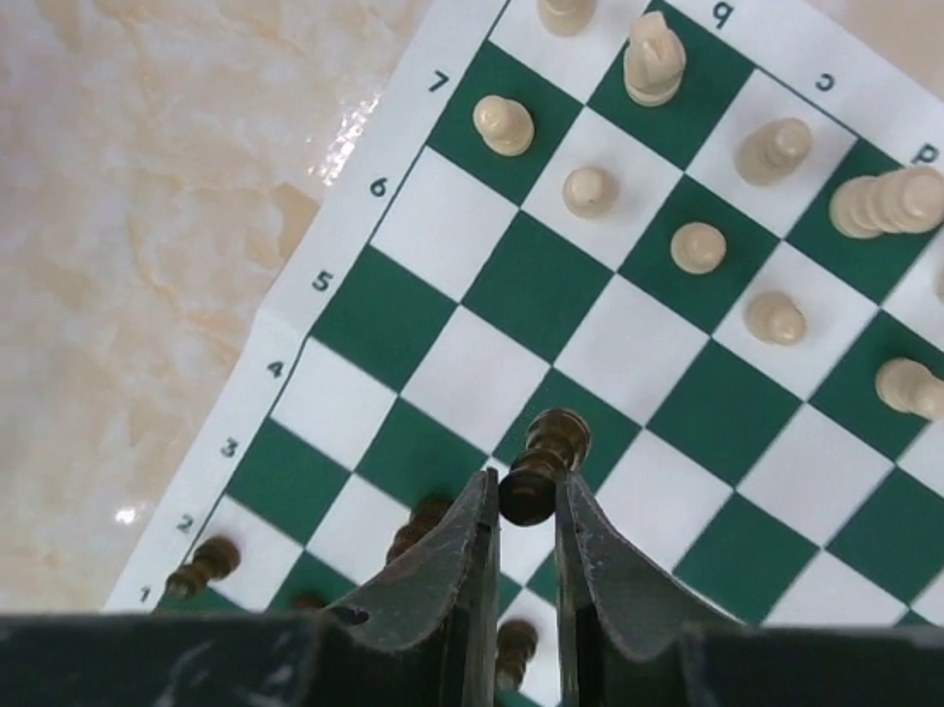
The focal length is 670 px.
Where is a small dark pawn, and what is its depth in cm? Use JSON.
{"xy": [215, 560], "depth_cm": 24.4}
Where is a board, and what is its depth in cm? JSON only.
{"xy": [448, 307], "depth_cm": 22.4}
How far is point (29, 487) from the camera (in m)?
0.26
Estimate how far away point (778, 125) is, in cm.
16.7
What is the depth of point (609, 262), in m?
0.22
